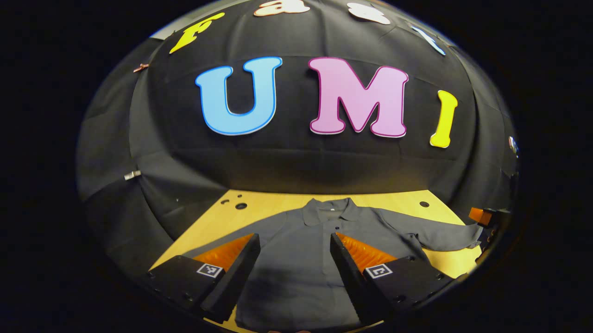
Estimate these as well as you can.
- the grey collared shirt located at (301, 258) distance to camera: 13 inches
- Euclidean the grey collared shirt located at (301, 258)–the wooden table located at (222, 222): 13 inches
- estimated 3D distance, the spot at pixel (325, 242) to the spot at pixel (198, 193): 26 inches
- front-most of the wooden table located at (222, 222), the spot at pixel (179, 201): The wooden table located at (222, 222)
